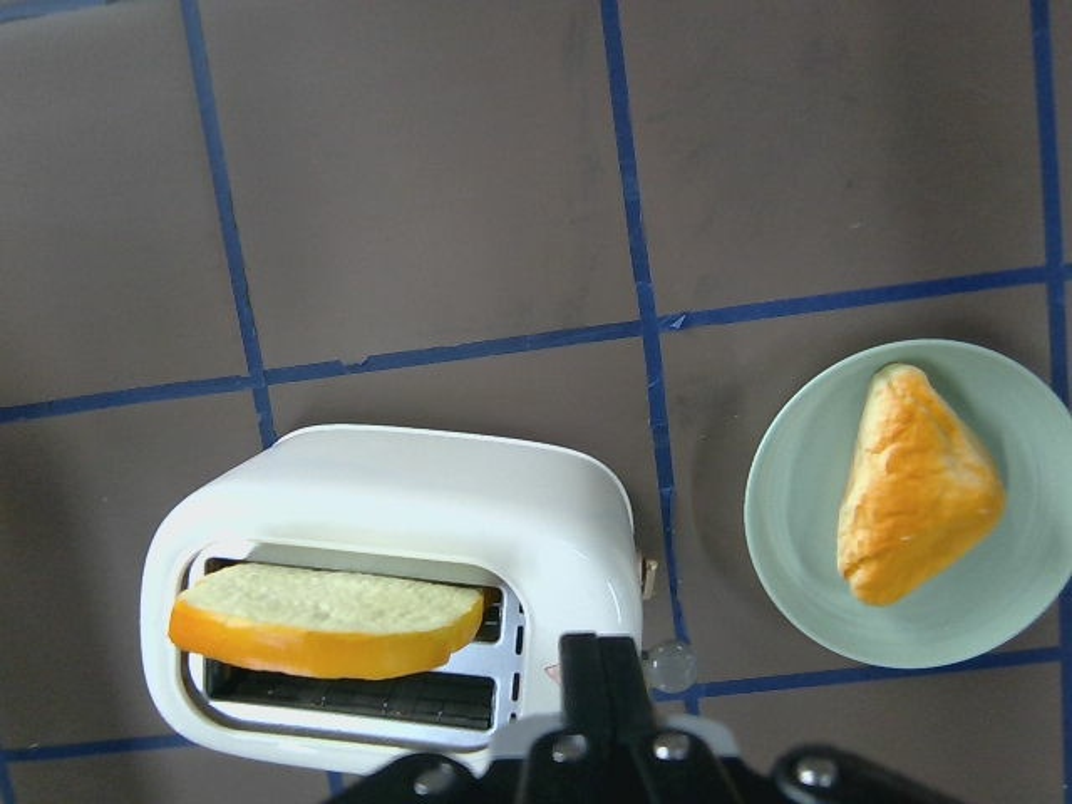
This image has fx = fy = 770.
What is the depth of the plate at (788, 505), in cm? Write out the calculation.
True size ≈ 20.4 cm
Edge pixels: (907, 340), (907, 667)
Size in pixels = 667 - 340 = 327 px
Distance = focal length × true size / size in pixels = 770 × 20.4 / 327 = 48.0 cm
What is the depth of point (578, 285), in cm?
46.8
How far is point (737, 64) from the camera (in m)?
0.442
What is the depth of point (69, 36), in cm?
45.9
